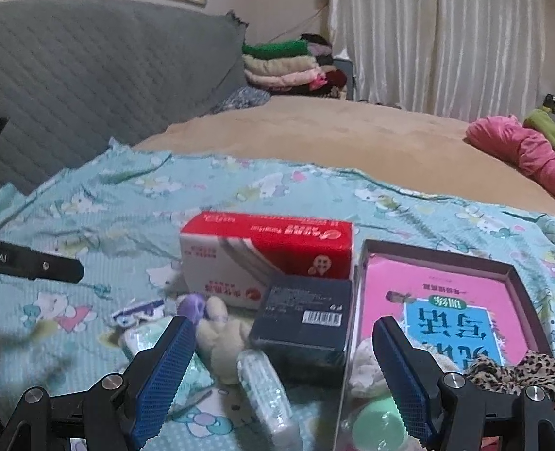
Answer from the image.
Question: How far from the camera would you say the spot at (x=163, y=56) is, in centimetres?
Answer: 100.9

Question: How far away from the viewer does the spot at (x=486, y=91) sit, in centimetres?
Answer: 215.3

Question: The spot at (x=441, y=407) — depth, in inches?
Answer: 2.4

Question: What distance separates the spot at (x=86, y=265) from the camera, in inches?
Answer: 14.0

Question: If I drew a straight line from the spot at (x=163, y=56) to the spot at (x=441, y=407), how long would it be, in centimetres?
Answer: 130.2

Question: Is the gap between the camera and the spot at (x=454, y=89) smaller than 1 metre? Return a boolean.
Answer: false

